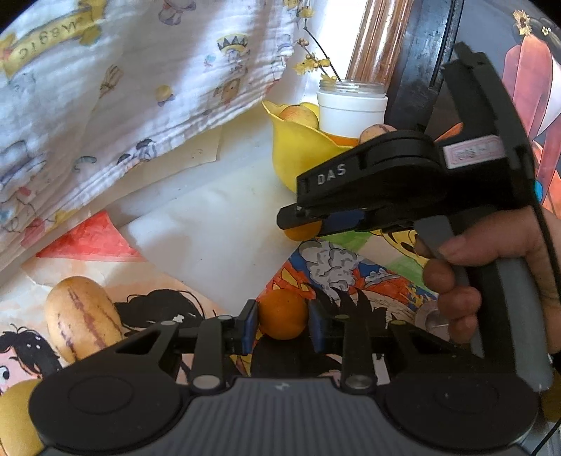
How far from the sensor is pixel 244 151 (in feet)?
1.139

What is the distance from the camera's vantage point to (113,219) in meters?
0.200

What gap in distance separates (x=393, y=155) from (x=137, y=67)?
0.175m

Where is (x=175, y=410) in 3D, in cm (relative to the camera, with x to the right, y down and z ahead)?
(-2.4, 3.8, 4.6)

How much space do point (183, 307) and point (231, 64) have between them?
0.213 meters

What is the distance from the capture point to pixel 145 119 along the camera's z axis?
16.2cm

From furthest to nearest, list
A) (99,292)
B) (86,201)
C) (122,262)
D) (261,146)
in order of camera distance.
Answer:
(261,146), (122,262), (86,201), (99,292)

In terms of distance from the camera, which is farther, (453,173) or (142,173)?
(142,173)

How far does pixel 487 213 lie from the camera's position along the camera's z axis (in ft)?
0.326

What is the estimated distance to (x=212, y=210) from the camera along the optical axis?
0.263 m

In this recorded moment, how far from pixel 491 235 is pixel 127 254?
24.4cm

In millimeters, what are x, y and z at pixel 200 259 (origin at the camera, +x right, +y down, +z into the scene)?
(-69, 13, 208)

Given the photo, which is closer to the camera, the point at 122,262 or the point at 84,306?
the point at 84,306

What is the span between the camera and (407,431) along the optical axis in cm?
3.9

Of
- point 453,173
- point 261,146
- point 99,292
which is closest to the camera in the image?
point 453,173

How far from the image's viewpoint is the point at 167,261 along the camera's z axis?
0.647 ft

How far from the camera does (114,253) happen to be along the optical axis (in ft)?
0.596

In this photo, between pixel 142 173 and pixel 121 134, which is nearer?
pixel 121 134

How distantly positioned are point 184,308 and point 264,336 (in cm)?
5.9

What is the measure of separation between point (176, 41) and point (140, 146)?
0.090m

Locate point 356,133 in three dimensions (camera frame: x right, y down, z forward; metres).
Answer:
(0.078, -0.117, 0.251)

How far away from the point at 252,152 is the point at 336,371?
1.026 ft

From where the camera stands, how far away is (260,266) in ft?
0.714
